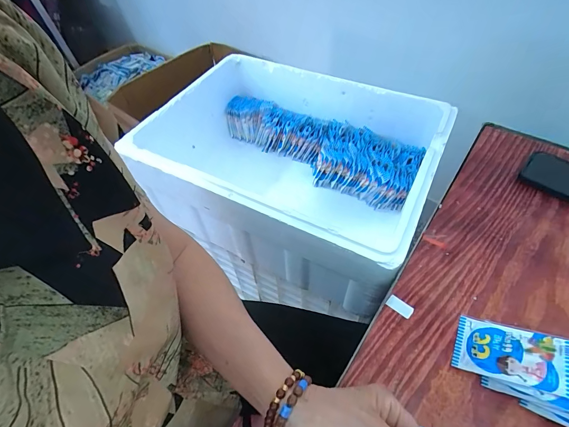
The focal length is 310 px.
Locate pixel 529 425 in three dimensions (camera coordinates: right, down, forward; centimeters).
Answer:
(25.4, 22.0, 31.9)

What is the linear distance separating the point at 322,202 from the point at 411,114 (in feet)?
0.93

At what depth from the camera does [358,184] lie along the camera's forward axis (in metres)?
0.73

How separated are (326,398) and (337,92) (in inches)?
25.45

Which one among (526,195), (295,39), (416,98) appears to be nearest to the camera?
(526,195)

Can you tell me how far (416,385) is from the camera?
1.145 ft

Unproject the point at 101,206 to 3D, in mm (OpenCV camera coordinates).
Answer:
(-132, -5, 223)

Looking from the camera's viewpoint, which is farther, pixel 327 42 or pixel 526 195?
pixel 327 42

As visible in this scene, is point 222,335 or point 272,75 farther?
point 272,75

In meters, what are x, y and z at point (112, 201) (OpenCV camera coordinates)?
(-0.128, -0.009, 0.229)

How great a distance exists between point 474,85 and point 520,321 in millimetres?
526

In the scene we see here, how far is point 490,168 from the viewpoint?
1.762 ft

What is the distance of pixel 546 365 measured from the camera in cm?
31.2

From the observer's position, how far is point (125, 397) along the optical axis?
0.738 ft

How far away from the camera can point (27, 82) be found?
178mm

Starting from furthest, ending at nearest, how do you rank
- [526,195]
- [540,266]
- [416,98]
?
[416,98]
[526,195]
[540,266]

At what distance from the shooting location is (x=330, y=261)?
49.6cm

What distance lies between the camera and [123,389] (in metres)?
0.23

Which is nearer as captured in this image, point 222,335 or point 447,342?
point 222,335

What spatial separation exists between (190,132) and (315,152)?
32.0 centimetres

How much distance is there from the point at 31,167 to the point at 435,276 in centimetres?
44.9

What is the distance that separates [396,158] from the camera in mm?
708

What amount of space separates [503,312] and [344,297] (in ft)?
0.81
